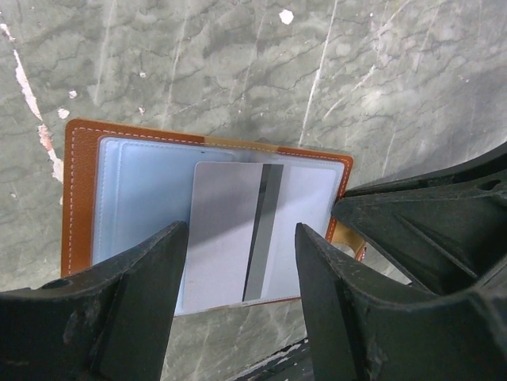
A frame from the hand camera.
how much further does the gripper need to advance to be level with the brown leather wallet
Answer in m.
0.020m

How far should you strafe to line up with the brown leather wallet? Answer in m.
left 0.073m

